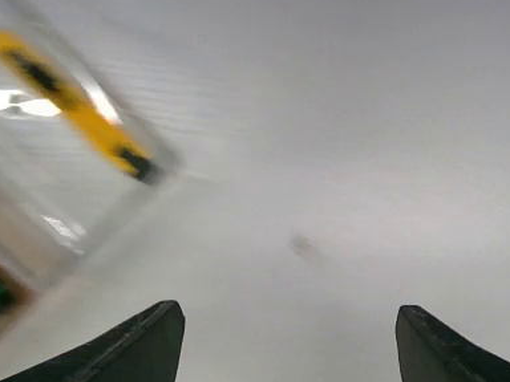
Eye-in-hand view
> A gripper heading camera-right to come level with the yellow screwdriver at pixel (69, 108) halts here. Which error is this, overshot or stopped short?
overshot
> If I crop the image to keep only what lies left of the gripper, will the yellow screwdriver at pixel (69, 108) still be in the crop?
yes
